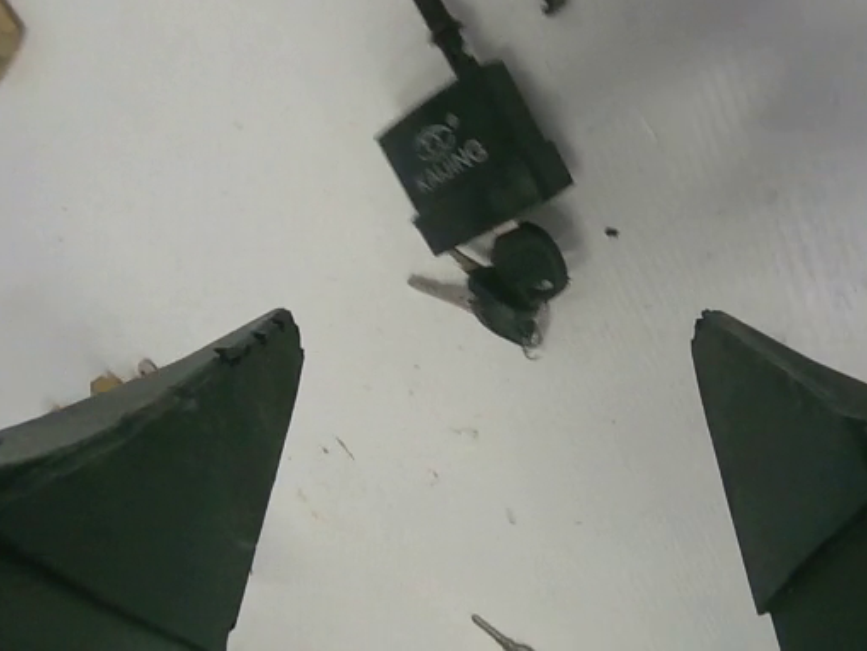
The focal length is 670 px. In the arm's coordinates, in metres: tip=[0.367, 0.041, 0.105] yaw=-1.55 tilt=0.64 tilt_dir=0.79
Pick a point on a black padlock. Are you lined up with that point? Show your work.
Black padlock: pixel (470, 155)
Spot straight below the gripper: (622, 199)
Offset right in the picture ≈ -0.044 m
Offset up in the picture ≈ 0.015 m
Picture right, in the arm's axes = (cos(yaw), sin(yaw)) = (cos(-1.55), sin(-1.55)) = (0.021, -1.000)
Picture up, in the arm's axes = (-sin(yaw), cos(yaw)) = (1.000, 0.021)
Move = offset right * picture right + offset up * picture up = -0.044 * (0.021, -1.000) + 0.015 * (1.000, 0.021) = (0.014, 0.044) m
Goal = tip + move = (0.367, 0.041) + (0.014, 0.044) = (0.381, 0.085) m
Length of the move = sqrt(0.014^2 + 0.044^2) = 0.046 m
Lined up (within 0.02 m)? 0.046 >= 0.02, so no
